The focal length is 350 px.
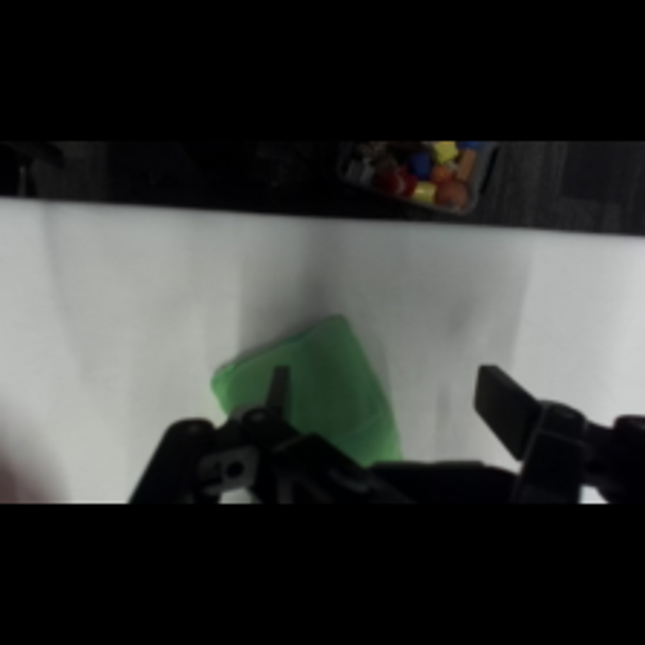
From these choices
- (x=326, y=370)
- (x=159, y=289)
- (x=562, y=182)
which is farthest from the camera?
(x=562, y=182)

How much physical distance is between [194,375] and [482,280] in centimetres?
16.7

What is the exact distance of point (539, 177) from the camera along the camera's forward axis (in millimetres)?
1073

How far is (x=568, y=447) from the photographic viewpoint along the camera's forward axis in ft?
0.277

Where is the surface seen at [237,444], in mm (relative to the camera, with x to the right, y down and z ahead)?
(-25, 34, 99)

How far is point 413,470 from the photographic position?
86mm

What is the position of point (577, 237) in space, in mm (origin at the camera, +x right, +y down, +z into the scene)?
(143, -51, 196)

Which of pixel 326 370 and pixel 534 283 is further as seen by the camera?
pixel 534 283

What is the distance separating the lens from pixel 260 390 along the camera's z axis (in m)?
0.175

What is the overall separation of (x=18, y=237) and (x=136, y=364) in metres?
0.084

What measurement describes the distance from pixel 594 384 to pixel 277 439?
207 millimetres

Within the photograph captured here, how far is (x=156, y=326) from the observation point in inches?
7.21

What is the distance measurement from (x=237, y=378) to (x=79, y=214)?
11.4 cm

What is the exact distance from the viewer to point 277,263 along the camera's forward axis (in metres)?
0.185

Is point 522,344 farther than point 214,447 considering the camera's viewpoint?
Yes

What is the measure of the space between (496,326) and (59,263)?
23.5 centimetres

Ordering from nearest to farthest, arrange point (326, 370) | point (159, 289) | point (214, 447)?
point (214, 447)
point (326, 370)
point (159, 289)

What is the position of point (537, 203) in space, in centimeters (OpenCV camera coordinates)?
(66.3, -38.7, 108.3)

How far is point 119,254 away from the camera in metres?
0.178

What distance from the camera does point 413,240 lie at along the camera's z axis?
0.189m

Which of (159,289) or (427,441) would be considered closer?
(159,289)

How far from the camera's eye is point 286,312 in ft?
0.616

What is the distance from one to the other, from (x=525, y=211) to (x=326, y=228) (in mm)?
1136
